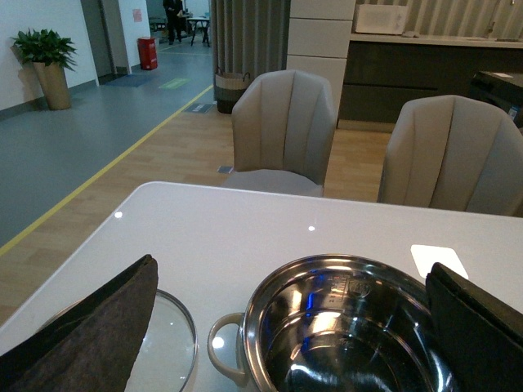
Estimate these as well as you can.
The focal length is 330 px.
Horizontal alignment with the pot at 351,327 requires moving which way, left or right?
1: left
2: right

2: right

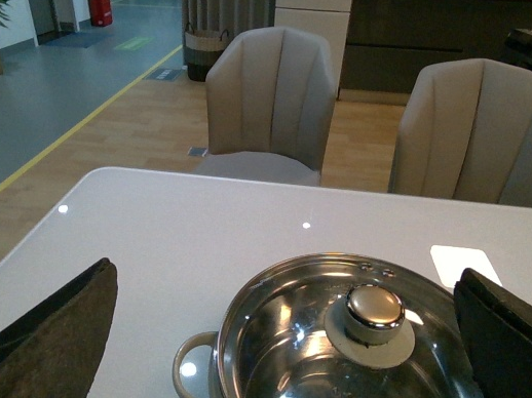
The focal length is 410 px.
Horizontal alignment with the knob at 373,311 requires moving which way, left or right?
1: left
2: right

2: right

